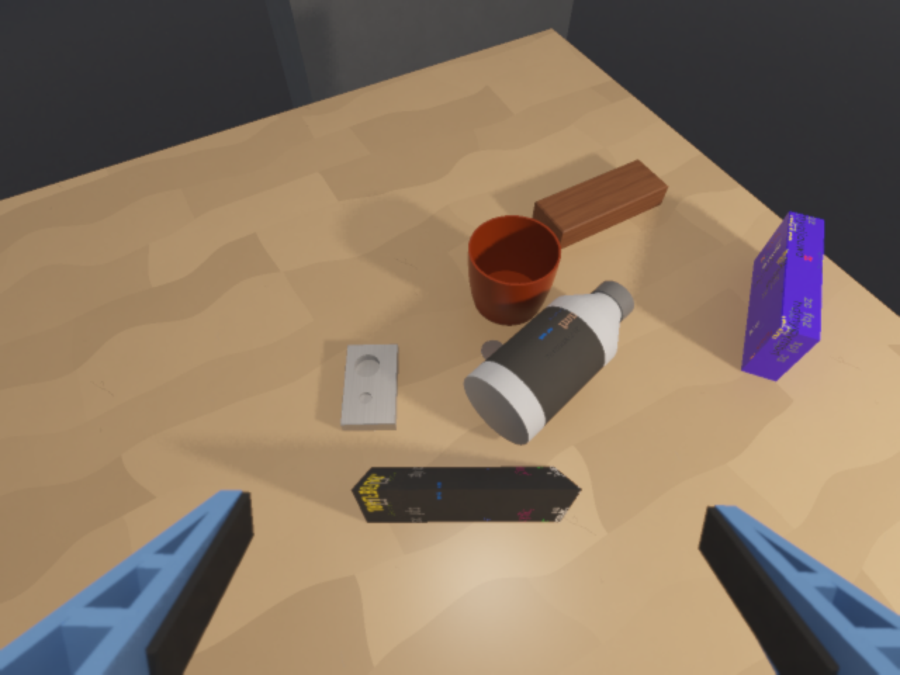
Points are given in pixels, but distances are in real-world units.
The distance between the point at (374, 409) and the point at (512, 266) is 6 inches.
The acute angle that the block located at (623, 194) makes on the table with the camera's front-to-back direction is 61 degrees.
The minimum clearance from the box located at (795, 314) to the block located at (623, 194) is 4 inches.
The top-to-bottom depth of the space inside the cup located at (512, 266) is 2 inches.
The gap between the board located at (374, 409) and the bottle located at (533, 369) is 2 inches.
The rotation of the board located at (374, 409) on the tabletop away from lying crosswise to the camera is 89 degrees.
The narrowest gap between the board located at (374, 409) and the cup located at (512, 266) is 3 inches.
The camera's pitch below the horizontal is 57 degrees.
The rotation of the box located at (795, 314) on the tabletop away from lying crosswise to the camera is 69 degrees.
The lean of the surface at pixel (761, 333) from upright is 0 degrees.
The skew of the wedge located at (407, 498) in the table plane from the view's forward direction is 90 degrees.
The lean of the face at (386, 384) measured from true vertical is 90 degrees.
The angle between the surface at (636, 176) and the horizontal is 0 degrees.
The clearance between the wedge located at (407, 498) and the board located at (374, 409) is 1 inch.
